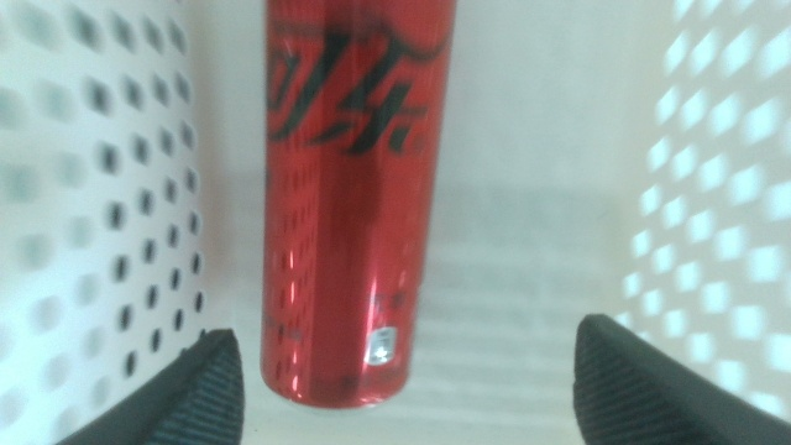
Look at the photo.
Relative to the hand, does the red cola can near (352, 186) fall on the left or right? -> left
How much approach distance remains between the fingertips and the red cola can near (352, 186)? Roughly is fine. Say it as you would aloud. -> six centimetres
